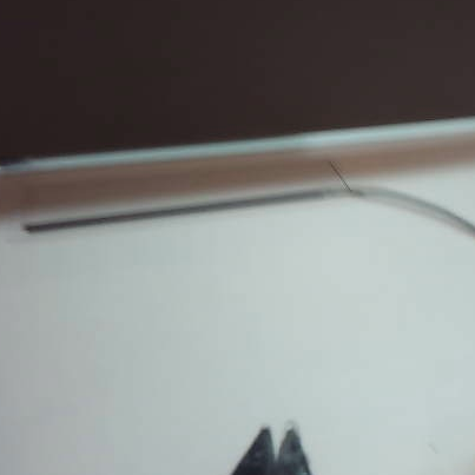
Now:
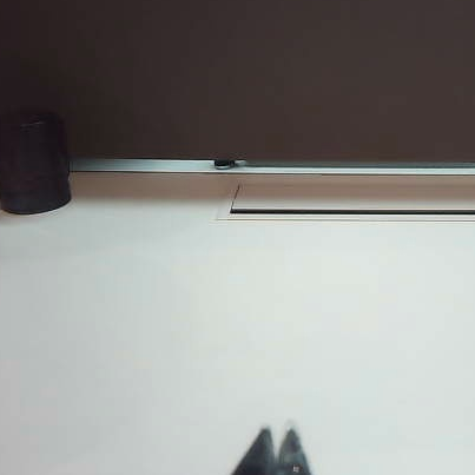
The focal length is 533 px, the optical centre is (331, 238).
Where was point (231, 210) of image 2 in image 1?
[28, 227]
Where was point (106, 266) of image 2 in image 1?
out of view
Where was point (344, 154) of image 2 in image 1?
[149, 144]
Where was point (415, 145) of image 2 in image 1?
[221, 129]
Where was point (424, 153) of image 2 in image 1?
[232, 136]
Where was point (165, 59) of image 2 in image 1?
out of view
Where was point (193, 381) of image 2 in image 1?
[9, 454]
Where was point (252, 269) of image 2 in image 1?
[59, 303]
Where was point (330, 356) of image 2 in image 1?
[148, 395]
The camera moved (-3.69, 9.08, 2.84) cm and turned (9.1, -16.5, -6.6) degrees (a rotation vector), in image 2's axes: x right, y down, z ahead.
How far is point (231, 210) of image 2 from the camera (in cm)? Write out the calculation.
In image 1: (28, 227)
Lens distortion: small
Corrected for the turn = (28, 227) rotated by (-9.1, 16.5, 6.6) degrees = (204, 286)
Parallax in y = 286 - 210 = 76 px
Pixels from centre = 286 - 238 = 48 px
Depth = (focal length * move down - pixels from centre * move ahead) / parallax = (533 * 9.08 - 48 * 2.84) / 76 = (4839.64 - 136.32) / 76 = 4703.32 / 76 = 61.9 cm
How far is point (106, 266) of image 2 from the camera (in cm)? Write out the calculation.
In image 1: out of view, so can't triangulate
Estimated depth ~ 49.8 cm
